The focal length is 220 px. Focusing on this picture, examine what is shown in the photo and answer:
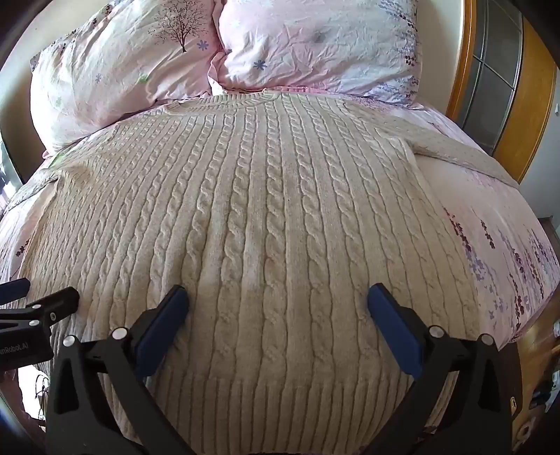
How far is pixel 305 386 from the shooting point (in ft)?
0.26

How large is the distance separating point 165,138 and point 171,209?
152 millimetres

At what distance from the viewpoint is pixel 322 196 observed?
15.6 cm

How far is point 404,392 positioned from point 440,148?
0.32 m

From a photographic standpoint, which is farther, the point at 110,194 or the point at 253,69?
the point at 253,69

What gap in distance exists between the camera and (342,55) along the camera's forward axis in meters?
0.28

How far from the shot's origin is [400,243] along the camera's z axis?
0.417 ft

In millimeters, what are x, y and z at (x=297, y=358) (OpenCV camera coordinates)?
(8, 60, 88)

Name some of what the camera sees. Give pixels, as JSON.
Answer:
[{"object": "wooden-framed glass door", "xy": [490, 70]}]

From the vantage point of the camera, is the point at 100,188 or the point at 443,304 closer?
the point at 443,304

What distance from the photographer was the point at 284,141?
0.21 meters

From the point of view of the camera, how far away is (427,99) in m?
0.45

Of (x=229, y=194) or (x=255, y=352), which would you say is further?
(x=229, y=194)

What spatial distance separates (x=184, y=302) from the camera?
99 millimetres

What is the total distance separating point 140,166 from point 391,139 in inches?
11.30

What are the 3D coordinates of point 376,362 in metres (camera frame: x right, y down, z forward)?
(0.048, 0.065, 0.084)

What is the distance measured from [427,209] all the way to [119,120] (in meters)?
0.56

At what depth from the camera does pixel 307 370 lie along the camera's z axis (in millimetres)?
84
